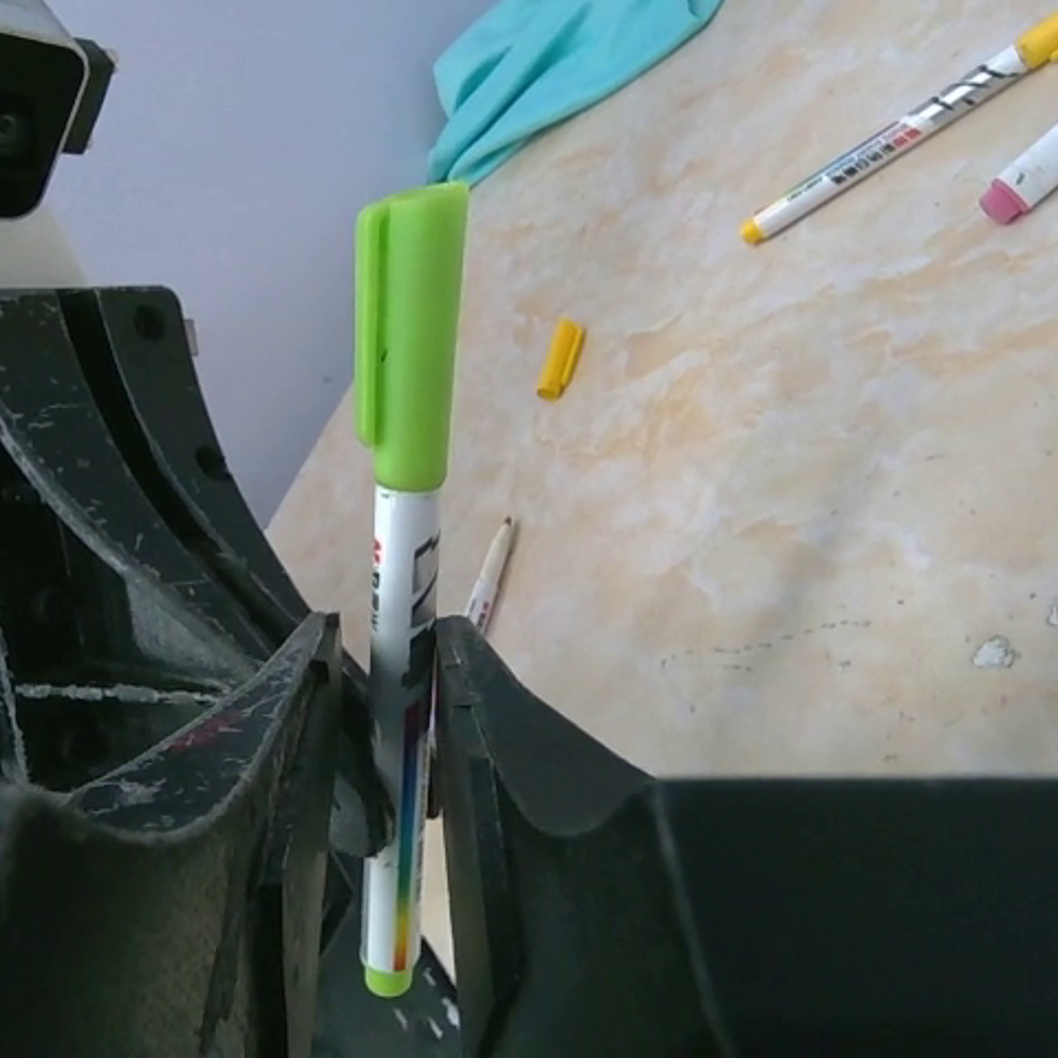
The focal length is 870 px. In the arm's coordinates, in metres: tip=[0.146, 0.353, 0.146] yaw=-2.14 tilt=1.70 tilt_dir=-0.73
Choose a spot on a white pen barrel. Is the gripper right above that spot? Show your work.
White pen barrel: at (406, 516)
Spot straight below the gripper: (822, 908)
Gap right in the picture ≈ 0.025 m, after correcting for the viewing angle (in raw pixels, the point is left of the landing spot)
Gap up in the picture ≈ -0.003 m
Picture right, in the arm's axes = (cos(yaw), sin(yaw)) = (cos(-2.14), sin(-2.14)) = (-0.539, -0.842)
Picture up, in the arm's axes = (-sin(yaw), cos(yaw)) = (0.842, -0.539)
Move = gap right * picture right + gap up * picture up = 0.025 * (-0.539, -0.842) + (-0.003) * (0.842, -0.539) = (-0.016, -0.019) m
Goal = tip + move = (0.146, 0.353) + (-0.016, -0.019) = (0.130, 0.334) m
Distance to move = sqrt((-0.016)^2 + (-0.019)^2) = 0.025 m
Lined up (within 0.02 m)? 0.025 >= 0.02, so no
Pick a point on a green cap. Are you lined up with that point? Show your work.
Green cap: at (413, 230)
Spot straight below the gripper: (822, 908)
Gap right in the picture ≈ 0.055 m, after correcting for the viewing angle (in raw pixels, the point is left of the landing spot)
Gap up in the picture ≈ 0.008 m
Picture right, in the arm's axes = (cos(yaw), sin(yaw)) = (cos(-2.14), sin(-2.14)) = (-0.539, -0.842)
Picture up, in the arm's axes = (-sin(yaw), cos(yaw)) = (0.842, -0.539)
Move = gap right * picture right + gap up * picture up = 0.055 * (-0.539, -0.842) + 0.008 * (0.842, -0.539) = (-0.023, -0.051) m
Goal = tip + move = (0.146, 0.353) + (-0.023, -0.051) = (0.123, 0.302) m
Distance to move = sqrt((-0.023)^2 + (-0.051)^2) = 0.056 m
Lined up (within 0.02 m)? 0.056 >= 0.02, so no
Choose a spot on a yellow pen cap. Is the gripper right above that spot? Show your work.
Yellow pen cap: at (569, 336)
Spot straight below the gripper: (822, 908)
Gap right in the picture ≈ -0.002 m
Gap up in the picture ≈ 0.279 m
Picture right, in the arm's axes = (cos(yaw), sin(yaw)) = (cos(-2.14), sin(-2.14)) = (-0.539, -0.842)
Picture up, in the arm's axes = (-sin(yaw), cos(yaw)) = (0.842, -0.539)
Move = gap right * picture right + gap up * picture up = -0.002 * (-0.539, -0.842) + 0.279 * (0.842, -0.539) = (0.236, -0.149) m
Goal = tip + move = (0.146, 0.353) + (0.236, -0.149) = (0.382, 0.204) m
Distance to move = sqrt(0.236^2 + (-0.149)^2) = 0.279 m
Lined up (within 0.02 m)? 0.279 >= 0.02, so no
